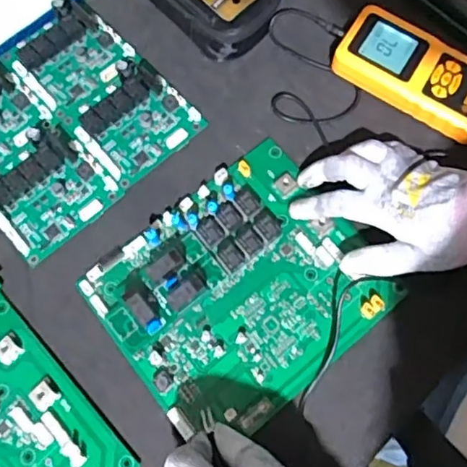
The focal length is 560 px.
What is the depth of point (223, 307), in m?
0.420
